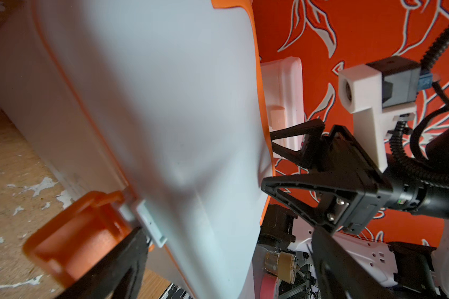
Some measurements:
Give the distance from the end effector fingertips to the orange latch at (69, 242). I estimate 7.4 centimeters.
